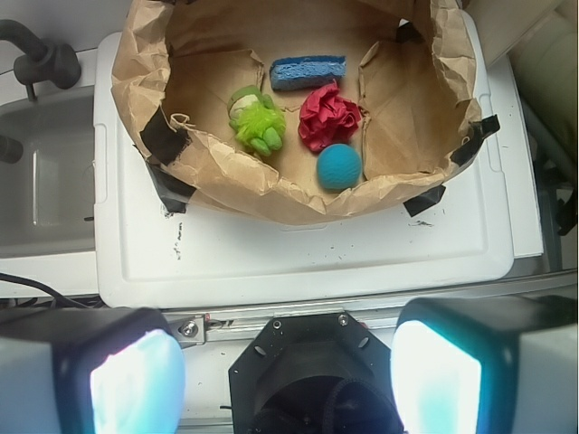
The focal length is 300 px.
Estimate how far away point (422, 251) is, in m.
0.28
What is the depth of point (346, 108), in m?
0.27
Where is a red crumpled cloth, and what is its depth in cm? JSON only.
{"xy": [327, 117], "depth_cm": 25.5}
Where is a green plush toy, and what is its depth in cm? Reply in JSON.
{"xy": [256, 121], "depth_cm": 25.2}
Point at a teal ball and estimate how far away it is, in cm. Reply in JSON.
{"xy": [339, 165], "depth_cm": 26.5}
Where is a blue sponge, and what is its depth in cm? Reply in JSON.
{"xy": [307, 72], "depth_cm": 27.2}
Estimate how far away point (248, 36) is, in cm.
29.0
